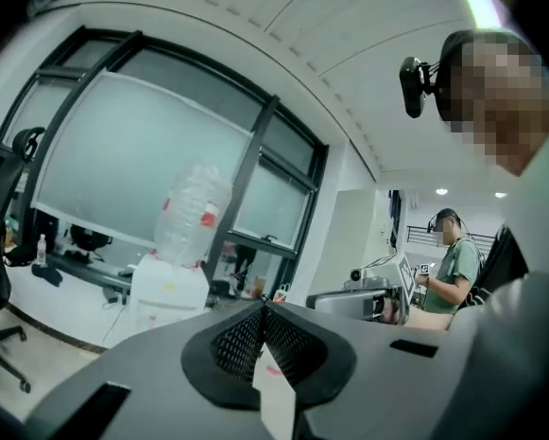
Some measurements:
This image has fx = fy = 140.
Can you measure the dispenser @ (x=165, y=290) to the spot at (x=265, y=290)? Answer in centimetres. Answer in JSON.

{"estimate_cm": 142.2}

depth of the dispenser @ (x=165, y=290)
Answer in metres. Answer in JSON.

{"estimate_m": 0.406}

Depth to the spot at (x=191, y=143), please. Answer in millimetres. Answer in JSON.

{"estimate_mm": 972}

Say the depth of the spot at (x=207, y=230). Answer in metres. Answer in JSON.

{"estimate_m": 0.564}

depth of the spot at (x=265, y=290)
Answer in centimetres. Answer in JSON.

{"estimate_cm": 164.6}

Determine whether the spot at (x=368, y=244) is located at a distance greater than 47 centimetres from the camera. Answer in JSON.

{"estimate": true}

